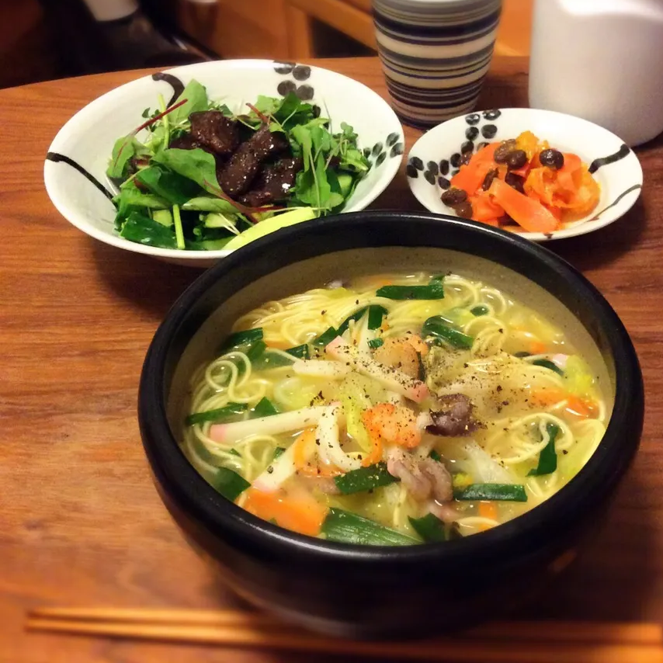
the chopped green onion at pixel [362, 531] depth (from camera):
38.4 cm
sensor-to-shredded carrot dish at pixel [522, 185] distance:
56.0 cm
the striped ceramic cup at pixel [435, 27] to the chopped green onion at pixel [362, 531] dist:
30.9 cm
the black ceramic bowl at pixel [372, 569] distance from viewpoint:
33.4 cm
the spot at pixel [581, 147] camera range:
58.2 cm
the striped ceramic cup at pixel [435, 27] depth:
58.7 cm
